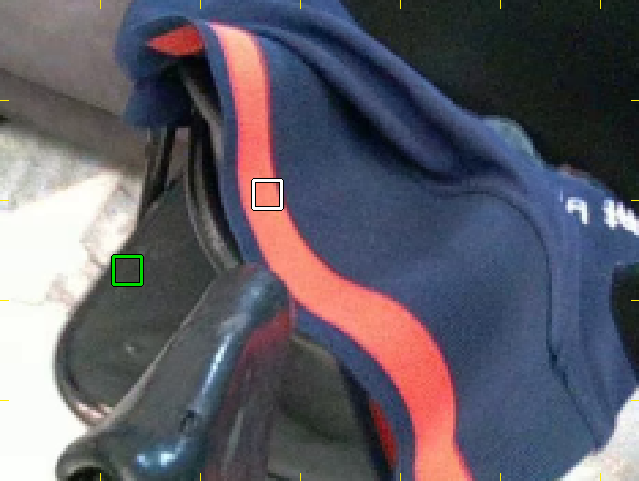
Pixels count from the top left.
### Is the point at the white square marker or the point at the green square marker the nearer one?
The point at the white square marker.

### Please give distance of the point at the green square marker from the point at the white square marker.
About 33.8 centimeters.

